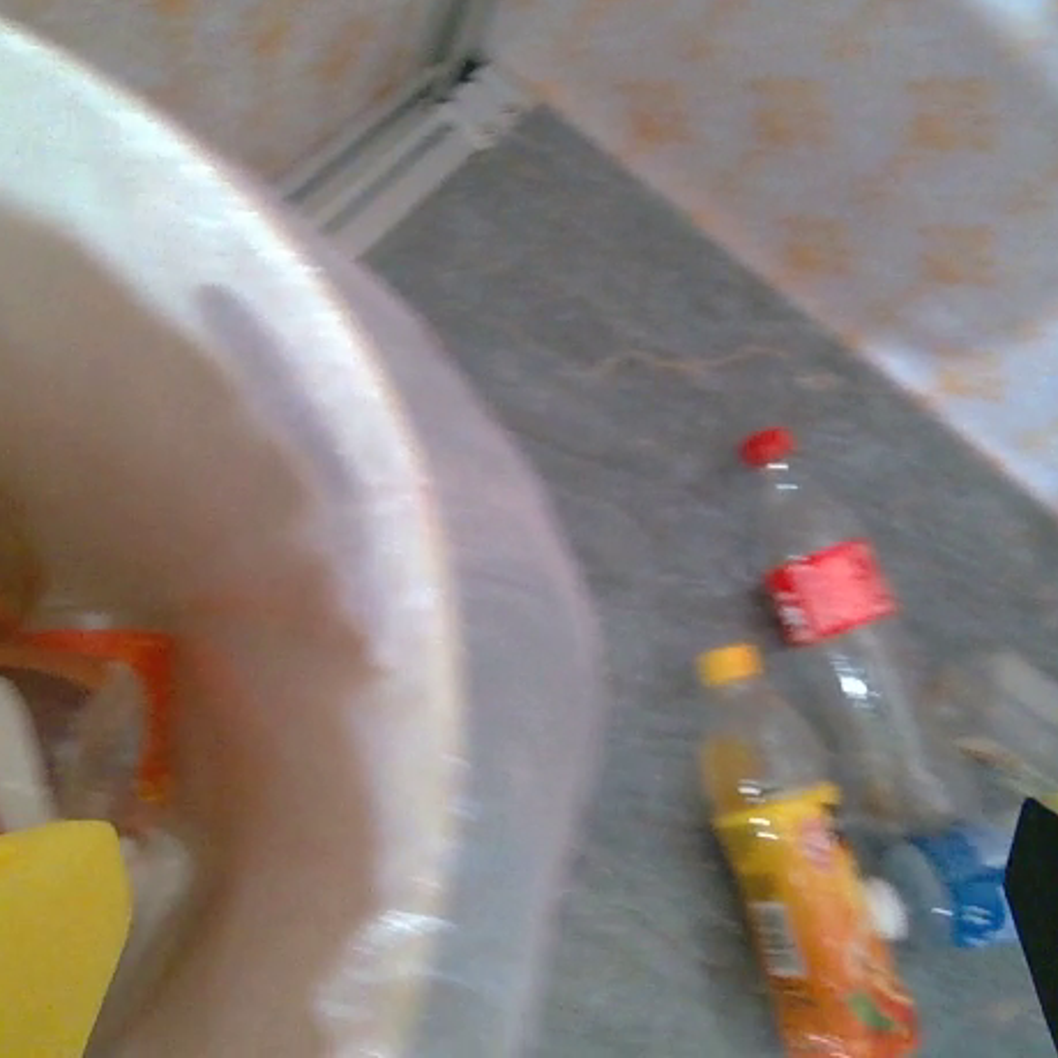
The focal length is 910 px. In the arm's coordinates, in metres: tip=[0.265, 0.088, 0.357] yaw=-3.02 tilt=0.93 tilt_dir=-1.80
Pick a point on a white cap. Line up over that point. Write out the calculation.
White cap: at (888, 909)
Where the gripper would land: (430, 857)
Error right in the picture ≈ 0.321 m
Error up in the picture ≈ -0.016 m
Picture right, in the arm's axes = (cos(yaw), sin(yaw)) = (cos(-3.02), sin(-3.02)) = (-0.993, -0.121)
Picture up, in the arm's axes = (-sin(yaw), cos(yaw)) = (0.121, -0.993)
Move = error right * picture right + error up * picture up = 0.321 * (-0.993, -0.121) + (-0.016) * (0.121, -0.993) = (-0.321, -0.023) m
Target = tip + move = (0.265, 0.088) + (-0.321, -0.023) = (-0.056, 0.065) m
Distance to move = sqrt((-0.321)^2 + (-0.023)^2) = 0.322 m
Lined up already (within 0.02 m)? 0.322 >= 0.02, so no
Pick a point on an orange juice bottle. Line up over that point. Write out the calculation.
Orange juice bottle: at (842, 1006)
Where the gripper would land: (430, 857)
Error right in the picture ≈ 0.265 m
Error up in the picture ≈ -0.056 m
Picture right, in the arm's axes = (cos(yaw), sin(yaw)) = (cos(-3.02), sin(-3.02)) = (-0.993, -0.121)
Picture up, in the arm's axes = (-sin(yaw), cos(yaw)) = (0.121, -0.993)
Move = error right * picture right + error up * picture up = 0.265 * (-0.993, -0.121) + (-0.056) * (0.121, -0.993) = (-0.270, 0.024) m
Target = tip + move = (0.265, 0.088) + (-0.270, 0.024) = (-0.005, 0.112) m
Distance to move = sqrt((-0.270)^2 + 0.024^2) = 0.271 m
Lined up already (within 0.02 m)? 0.271 >= 0.02, so no
